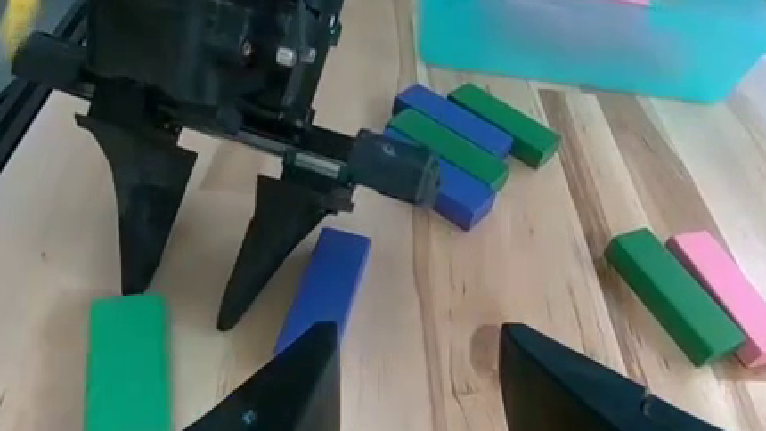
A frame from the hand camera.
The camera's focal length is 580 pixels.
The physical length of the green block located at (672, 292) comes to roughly 2.9 in.
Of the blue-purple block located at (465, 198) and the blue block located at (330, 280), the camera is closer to the blue block.
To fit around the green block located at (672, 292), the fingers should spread 1.1 in.
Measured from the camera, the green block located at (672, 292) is 11.2 in away.
